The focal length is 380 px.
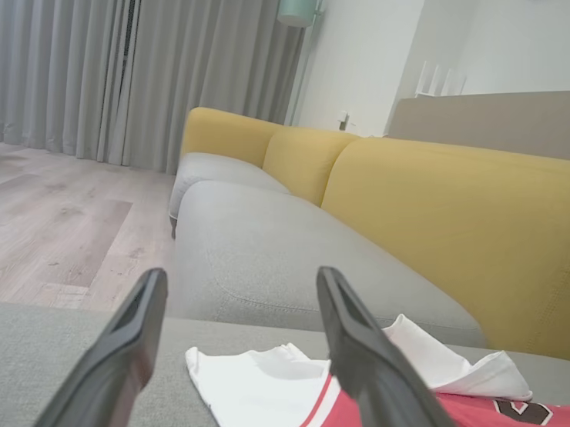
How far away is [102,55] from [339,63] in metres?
1.974

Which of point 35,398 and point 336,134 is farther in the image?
point 336,134

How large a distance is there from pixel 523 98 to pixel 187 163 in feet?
5.014

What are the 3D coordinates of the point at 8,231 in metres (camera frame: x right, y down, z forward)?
(-1.078, 0.066, 1.341)

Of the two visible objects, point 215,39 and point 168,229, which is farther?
point 215,39

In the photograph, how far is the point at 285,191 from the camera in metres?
1.869

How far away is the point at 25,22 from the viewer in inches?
114.76

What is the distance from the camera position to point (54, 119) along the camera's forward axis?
122.73 inches

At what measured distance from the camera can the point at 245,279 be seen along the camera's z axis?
0.636 metres

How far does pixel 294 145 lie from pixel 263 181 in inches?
15.46

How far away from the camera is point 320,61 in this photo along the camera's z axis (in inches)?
119.81

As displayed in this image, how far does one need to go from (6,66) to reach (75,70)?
1.831 ft

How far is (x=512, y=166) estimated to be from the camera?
90.1 cm

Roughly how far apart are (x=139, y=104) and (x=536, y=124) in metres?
2.998

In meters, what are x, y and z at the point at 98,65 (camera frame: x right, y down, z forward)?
(-1.578, -1.269, 3.137)

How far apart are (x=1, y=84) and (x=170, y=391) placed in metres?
3.730

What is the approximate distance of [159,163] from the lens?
3453 mm

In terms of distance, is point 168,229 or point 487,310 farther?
point 168,229

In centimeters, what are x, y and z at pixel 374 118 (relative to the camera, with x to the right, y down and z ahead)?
(45.7, -48.7, 207.9)

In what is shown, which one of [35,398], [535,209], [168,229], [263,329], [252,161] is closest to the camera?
[35,398]

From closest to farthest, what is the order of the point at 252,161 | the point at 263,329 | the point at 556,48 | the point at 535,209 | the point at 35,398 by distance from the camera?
the point at 35,398
the point at 263,329
the point at 535,209
the point at 556,48
the point at 252,161

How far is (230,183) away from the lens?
1.505 meters

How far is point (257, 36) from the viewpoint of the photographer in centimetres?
345.0
